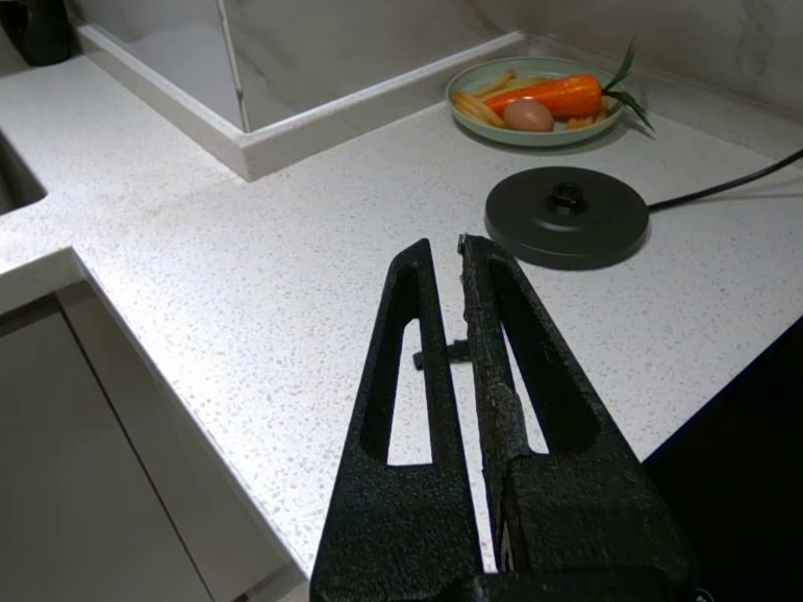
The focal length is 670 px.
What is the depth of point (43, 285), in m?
0.618
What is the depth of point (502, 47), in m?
0.829
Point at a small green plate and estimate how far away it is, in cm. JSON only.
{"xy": [529, 65], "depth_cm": 82.1}
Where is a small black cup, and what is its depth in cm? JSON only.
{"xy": [24, 0], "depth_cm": 89.7}
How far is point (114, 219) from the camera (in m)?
0.646
